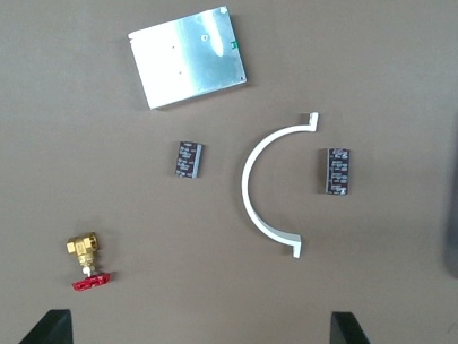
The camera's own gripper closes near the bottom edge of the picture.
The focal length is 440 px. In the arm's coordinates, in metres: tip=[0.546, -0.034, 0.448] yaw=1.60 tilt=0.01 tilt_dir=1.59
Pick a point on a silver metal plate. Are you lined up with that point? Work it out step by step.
Silver metal plate: pixel (186, 57)
Going straight down, the gripper lands at: (220, 185)
Gap right in the picture: about -0.041 m
Gap up in the picture: about 0.172 m
Picture right, in the arm's axes = (cos(yaw), sin(yaw)) = (cos(1.60), sin(1.60)) = (-0.029, 1.000)
Picture up, in the arm's axes = (-sin(yaw), cos(yaw)) = (-1.000, -0.029)
Move = gap right * picture right + gap up * picture up = -0.041 * (-0.029, 1.000) + 0.172 * (-1.000, -0.029) = (-0.171, -0.046) m
Target = tip + move = (0.546, -0.034) + (-0.171, -0.046) = (0.375, -0.080) m
Length of the move = sqrt((-0.171)^2 + (-0.046)^2) = 0.177 m
Lined up (within 0.02 m)? 0.177 >= 0.02, so no
